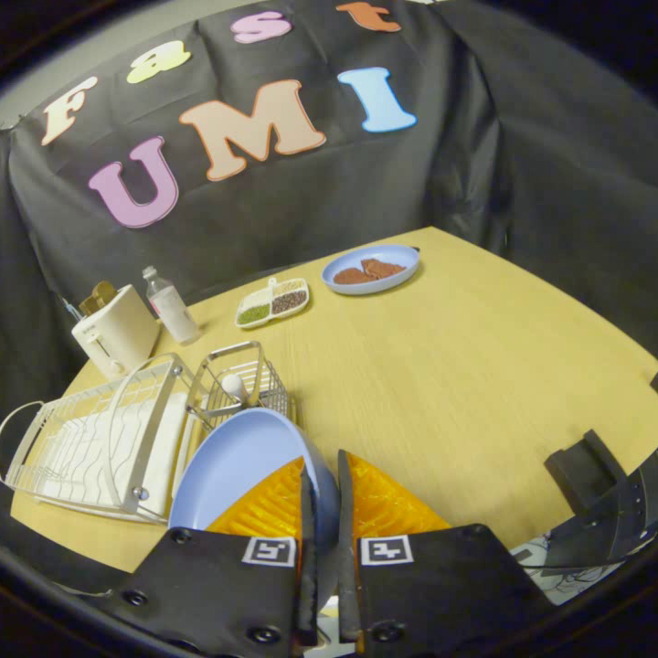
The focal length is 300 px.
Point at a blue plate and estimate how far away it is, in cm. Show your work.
Pixel: (395, 254)
Endpoints: (323, 281), (419, 257)
Size in pixels = sqrt((419 - 323)**2 + (281 - 257)**2) = 99 px
True size ~ 20.3 cm
Distance = focal length * true size / size in pixels = 300 * 20.3 / 99 = 61.5 cm
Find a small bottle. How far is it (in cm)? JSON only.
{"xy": [164, 298], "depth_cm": 52.2}
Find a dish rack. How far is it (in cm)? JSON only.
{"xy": [127, 440], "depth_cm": 37.1}
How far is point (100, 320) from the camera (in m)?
0.48
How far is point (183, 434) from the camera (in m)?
0.35
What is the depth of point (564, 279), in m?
0.71
